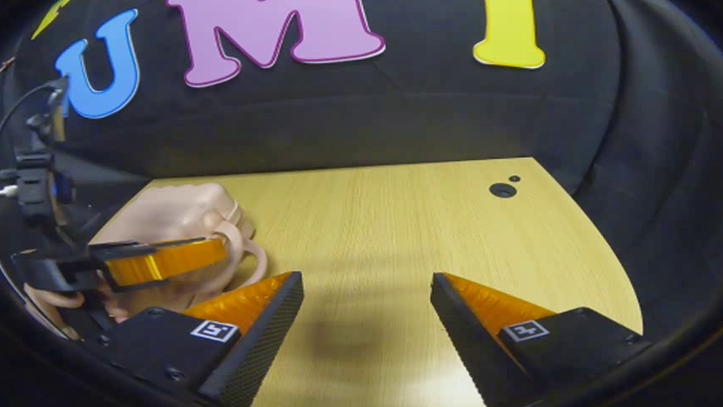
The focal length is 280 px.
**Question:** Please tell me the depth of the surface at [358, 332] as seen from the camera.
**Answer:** The range from the camera to the surface at [358, 332] is 11.7 in.

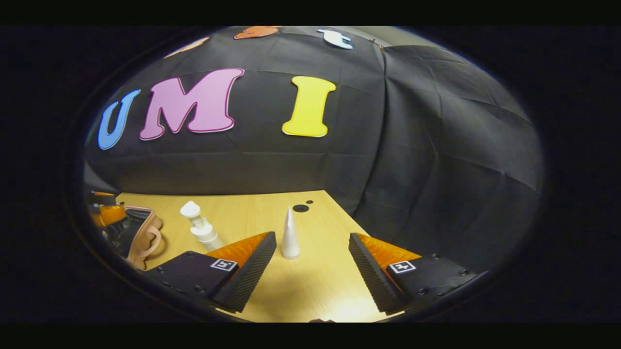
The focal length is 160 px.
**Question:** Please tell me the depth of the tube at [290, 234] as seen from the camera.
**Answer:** The range from the camera to the tube at [290, 234] is 10.2 in.

